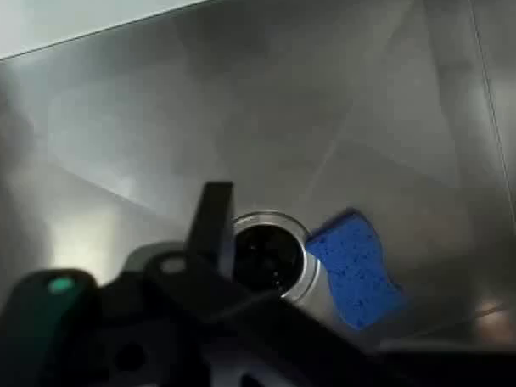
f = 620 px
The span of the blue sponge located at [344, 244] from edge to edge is 6 cm.
